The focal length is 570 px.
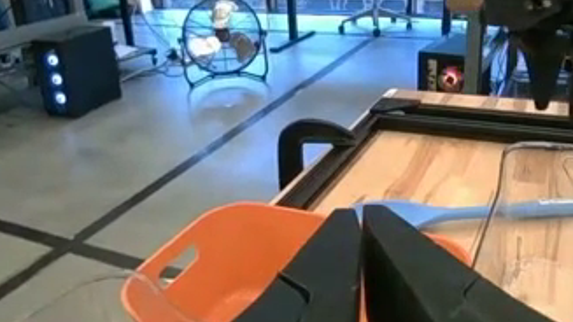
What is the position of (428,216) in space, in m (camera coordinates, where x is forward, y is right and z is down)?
(0.555, 0.140, 0.054)

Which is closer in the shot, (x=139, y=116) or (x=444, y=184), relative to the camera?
(x=444, y=184)

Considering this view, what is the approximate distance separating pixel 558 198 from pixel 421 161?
0.540 ft

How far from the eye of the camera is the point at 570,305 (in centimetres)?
43.5

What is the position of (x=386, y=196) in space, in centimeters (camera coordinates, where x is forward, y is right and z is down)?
(61.8, 11.0, 3.9)

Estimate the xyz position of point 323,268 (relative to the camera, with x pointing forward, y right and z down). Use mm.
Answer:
(78, 5, 15)

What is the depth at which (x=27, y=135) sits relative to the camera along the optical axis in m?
3.427

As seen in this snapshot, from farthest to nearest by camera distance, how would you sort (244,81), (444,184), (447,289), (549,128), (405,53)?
1. (405,53)
2. (244,81)
3. (549,128)
4. (444,184)
5. (447,289)

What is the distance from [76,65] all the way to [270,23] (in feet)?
7.187

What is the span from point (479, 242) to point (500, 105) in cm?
38.8

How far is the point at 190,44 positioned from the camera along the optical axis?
4187mm

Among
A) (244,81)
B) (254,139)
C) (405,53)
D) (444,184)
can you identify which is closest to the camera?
(444,184)

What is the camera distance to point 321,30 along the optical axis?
5244 mm

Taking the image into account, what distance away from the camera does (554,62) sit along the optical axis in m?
0.490

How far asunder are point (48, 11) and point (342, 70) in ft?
6.810

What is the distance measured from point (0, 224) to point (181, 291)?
2.349 metres

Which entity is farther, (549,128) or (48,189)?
(48,189)

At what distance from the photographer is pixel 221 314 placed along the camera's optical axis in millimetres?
442

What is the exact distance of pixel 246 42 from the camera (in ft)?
13.410

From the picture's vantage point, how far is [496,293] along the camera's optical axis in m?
0.070

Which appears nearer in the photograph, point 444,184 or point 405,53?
point 444,184

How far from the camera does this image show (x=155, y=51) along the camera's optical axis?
15.003ft

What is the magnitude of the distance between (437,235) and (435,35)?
14.655ft
